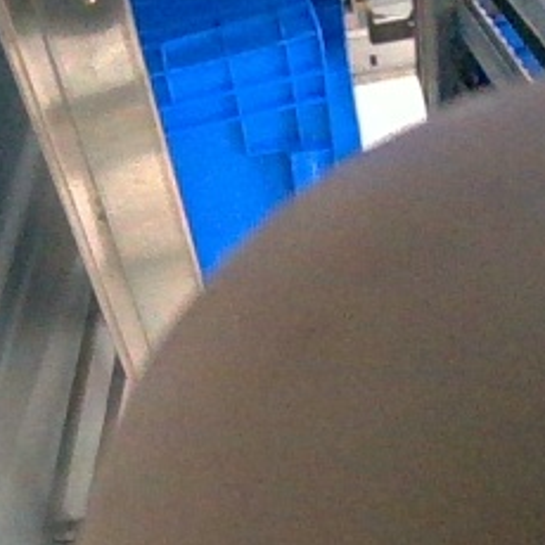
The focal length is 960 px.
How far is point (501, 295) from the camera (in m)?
0.07
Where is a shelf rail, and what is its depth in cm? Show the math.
Location: (62, 55)
Edge pixels: (21, 85), (139, 44)
Apparent size = √((139 − 21)² + (85 − 44)²) = 125 px
Real size ≈ 9.8 cm
Depth = focal length × real size ÷ apparent size = 960 × 9.8 ÷ 125 = 75.3 cm
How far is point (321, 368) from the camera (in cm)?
7.7
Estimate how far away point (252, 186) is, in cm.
92.5
